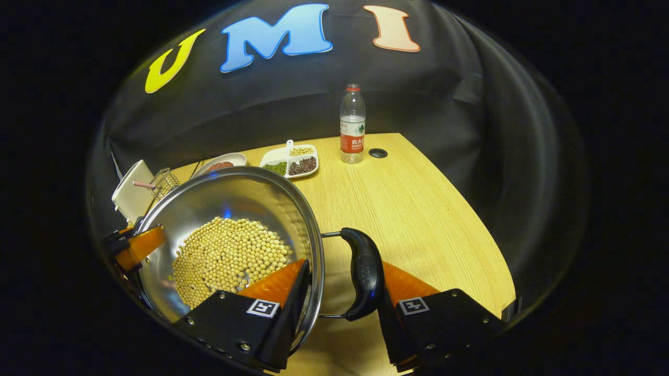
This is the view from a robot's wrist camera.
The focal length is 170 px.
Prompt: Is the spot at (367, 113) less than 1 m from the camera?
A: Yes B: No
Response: A

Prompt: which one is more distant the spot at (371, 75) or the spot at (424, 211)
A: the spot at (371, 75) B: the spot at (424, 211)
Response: A

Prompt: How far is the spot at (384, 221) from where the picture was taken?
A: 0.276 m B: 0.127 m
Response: A

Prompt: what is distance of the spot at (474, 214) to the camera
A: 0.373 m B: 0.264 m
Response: B

